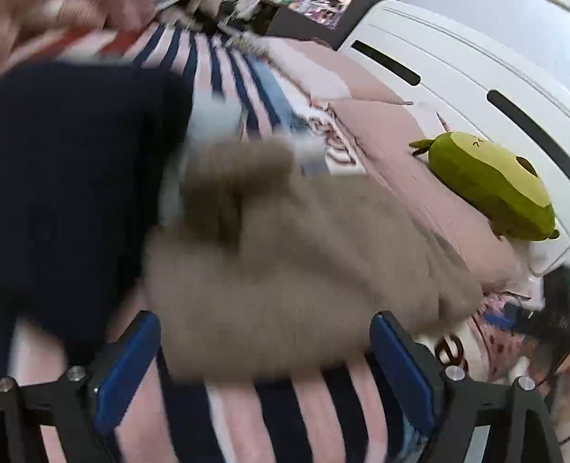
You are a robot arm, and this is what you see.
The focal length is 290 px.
<question>Which one is more in the foreground, the green avocado plush toy at (x=495, y=185) or the spot at (x=352, y=62)?</question>
<answer>the green avocado plush toy at (x=495, y=185)</answer>
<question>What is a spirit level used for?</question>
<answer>Checking if a surface is level</answer>
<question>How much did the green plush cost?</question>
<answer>Can't tell from the photo.</answer>
<question>How far back from the lens is the spot at (x=384, y=124)?</question>
<answer>69.6 cm</answer>
<question>So how far away from us is the striped bedspread at (x=219, y=68) in this picture?</question>
<answer>71.9 cm</answer>
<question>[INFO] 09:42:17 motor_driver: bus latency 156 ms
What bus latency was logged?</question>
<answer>The logged bus latency was 156 ms.</answer>
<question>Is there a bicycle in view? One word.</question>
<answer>No</answer>
<question>So how far away from us is the spot at (x=257, y=125) in this picture?</question>
<answer>53.2 cm</answer>
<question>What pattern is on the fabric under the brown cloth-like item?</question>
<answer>It has stripes, including dark navy and pale pink ones.</answer>
